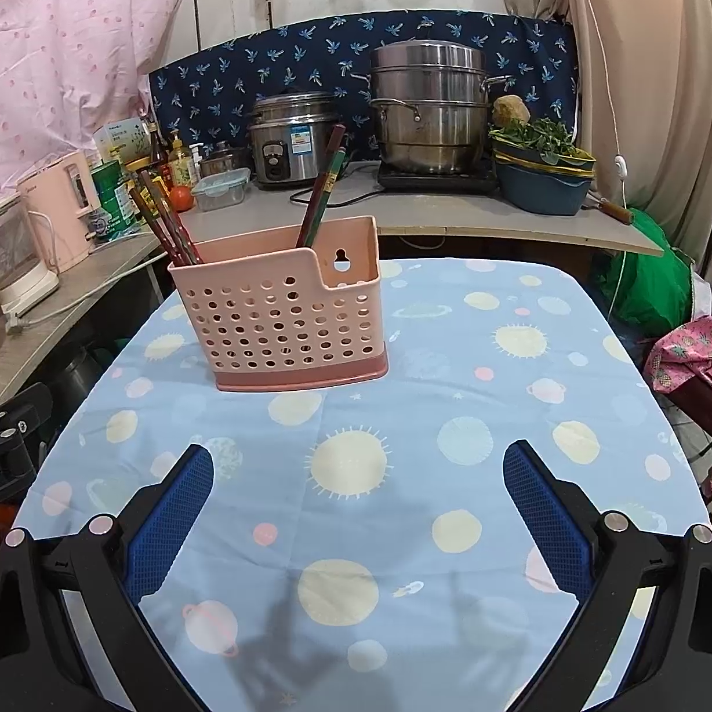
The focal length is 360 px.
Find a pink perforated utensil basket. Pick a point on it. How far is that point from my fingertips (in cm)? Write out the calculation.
Where the fingertips would meet: at (362, 447), depth ≈ 12.9 cm
Pink perforated utensil basket: at (278, 315), depth ≈ 30.5 cm
Forward = object depth - fingertip depth = 30.5 - 12.9 = 17.6 cm
Right of the fingertips ≈ -7.2 cm
Down from the fingertips ≈ -6.4 cm
Total distance = √(forward² + right² + down²) = √(17.6² + (-7.2)² + (-6.4)²) = 20.1 cm
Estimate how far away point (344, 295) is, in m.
0.298
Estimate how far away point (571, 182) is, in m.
0.571
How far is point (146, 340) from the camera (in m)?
0.454
